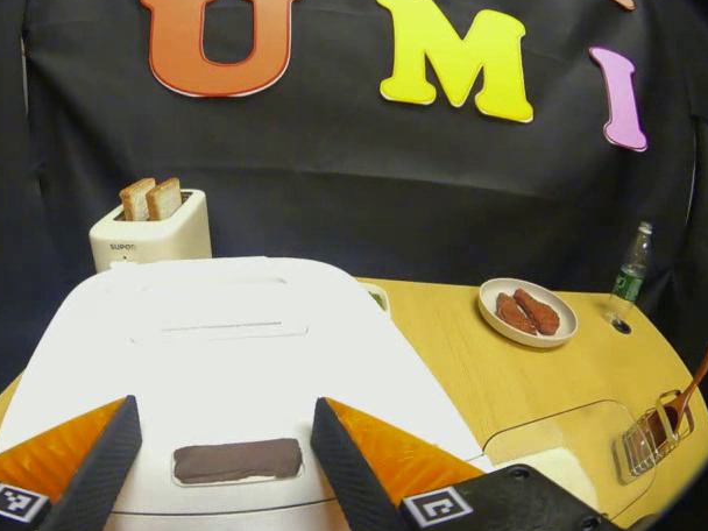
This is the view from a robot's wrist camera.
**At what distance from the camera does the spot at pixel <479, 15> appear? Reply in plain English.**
54.4 cm or so.

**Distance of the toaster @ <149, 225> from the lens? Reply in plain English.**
The camera is 37.5 cm from the toaster @ <149, 225>.

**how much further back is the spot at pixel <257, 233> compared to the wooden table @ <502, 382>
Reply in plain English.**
Approximately 23.0 cm.

